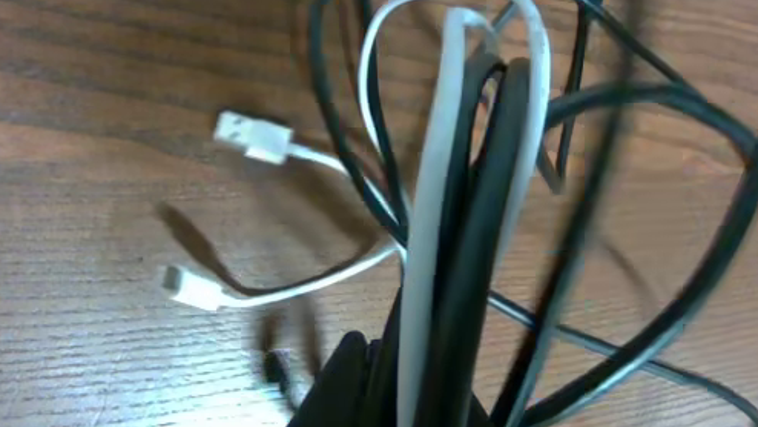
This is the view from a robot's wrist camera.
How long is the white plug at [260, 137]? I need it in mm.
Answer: 27 millimeters.
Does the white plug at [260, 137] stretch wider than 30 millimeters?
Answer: No.
